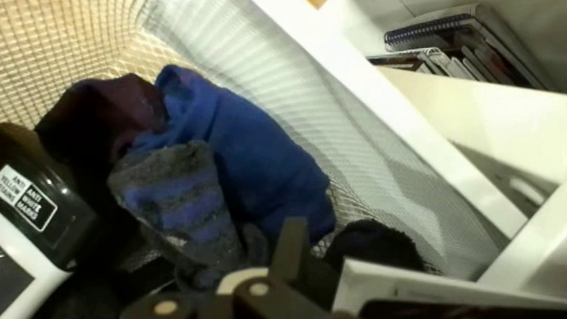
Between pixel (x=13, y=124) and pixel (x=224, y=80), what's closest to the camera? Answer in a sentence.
Of pixel (x=224, y=80) and pixel (x=13, y=124), the one nearer the lens is pixel (x=13, y=124).
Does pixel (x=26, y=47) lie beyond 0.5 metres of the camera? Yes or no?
no
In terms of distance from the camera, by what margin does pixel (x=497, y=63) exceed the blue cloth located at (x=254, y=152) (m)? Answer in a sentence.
Behind the blue cloth located at (x=254, y=152), at a greater camera distance, sits pixel (x=497, y=63), by 0.454 metres.
